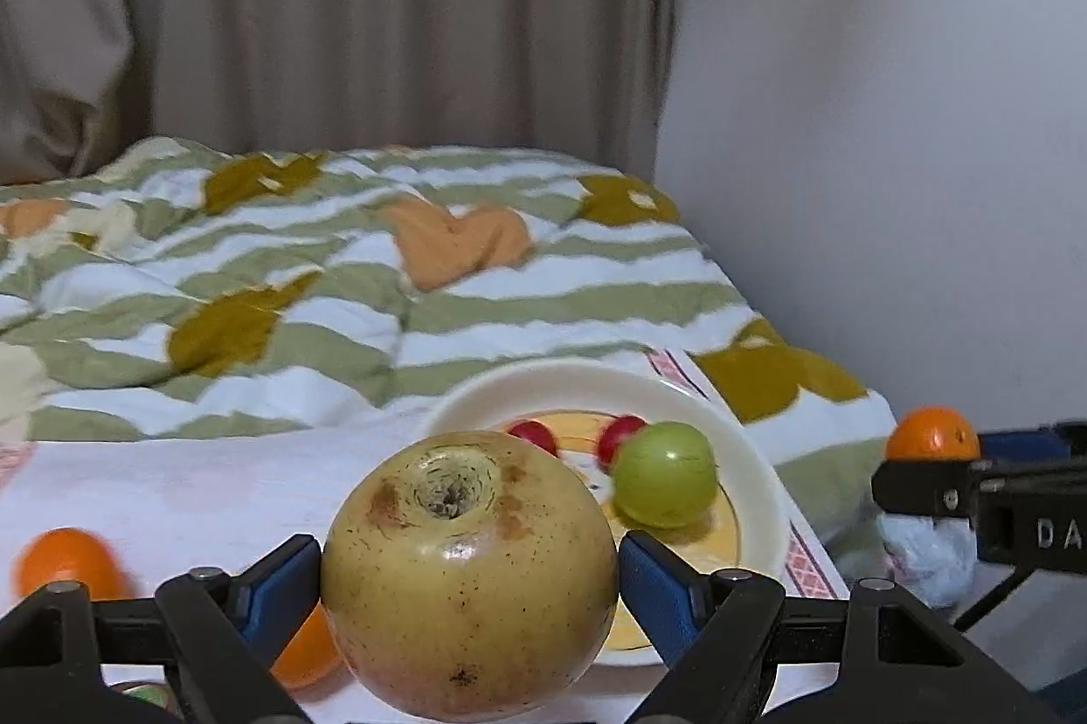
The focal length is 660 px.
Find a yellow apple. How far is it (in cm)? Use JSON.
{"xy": [468, 575], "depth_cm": 12.0}
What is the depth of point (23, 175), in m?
1.083
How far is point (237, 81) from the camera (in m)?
1.212
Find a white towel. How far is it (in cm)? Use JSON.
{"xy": [191, 487], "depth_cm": 34.3}
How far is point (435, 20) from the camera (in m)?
1.193
